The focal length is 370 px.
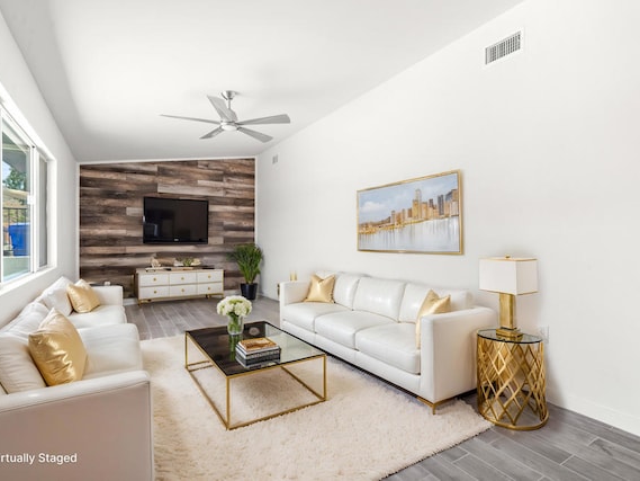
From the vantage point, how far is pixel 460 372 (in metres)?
2.64

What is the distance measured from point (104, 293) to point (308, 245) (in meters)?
2.88

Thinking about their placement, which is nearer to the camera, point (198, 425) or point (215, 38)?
point (198, 425)

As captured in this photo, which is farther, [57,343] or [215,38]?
[215,38]

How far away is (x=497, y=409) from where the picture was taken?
8.15 ft

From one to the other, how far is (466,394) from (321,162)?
151 inches

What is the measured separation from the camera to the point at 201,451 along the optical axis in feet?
6.97

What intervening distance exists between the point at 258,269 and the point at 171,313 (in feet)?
6.85

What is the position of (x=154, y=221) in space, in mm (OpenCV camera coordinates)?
(-3137, -365, 7091)

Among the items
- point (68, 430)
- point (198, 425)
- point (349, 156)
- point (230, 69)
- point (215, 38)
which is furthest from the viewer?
point (349, 156)

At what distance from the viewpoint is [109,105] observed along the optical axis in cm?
429

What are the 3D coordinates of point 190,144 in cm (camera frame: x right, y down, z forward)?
(-221, -164, 637)

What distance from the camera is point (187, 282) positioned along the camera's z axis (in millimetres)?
6928

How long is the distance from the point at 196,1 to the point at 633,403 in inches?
155

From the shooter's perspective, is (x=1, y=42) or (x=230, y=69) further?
(x=230, y=69)

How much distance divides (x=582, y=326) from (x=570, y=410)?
2.01 feet

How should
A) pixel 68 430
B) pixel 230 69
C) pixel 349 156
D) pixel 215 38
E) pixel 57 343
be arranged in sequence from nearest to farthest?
pixel 68 430
pixel 57 343
pixel 215 38
pixel 230 69
pixel 349 156

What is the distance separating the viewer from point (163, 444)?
2.19 m

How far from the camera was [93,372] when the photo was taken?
91.3 inches

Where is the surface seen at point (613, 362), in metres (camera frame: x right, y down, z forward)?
(1.94, 0.80, 2.34)

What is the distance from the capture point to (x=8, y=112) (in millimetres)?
3033

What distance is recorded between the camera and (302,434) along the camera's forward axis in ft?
7.45

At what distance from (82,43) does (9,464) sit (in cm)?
292
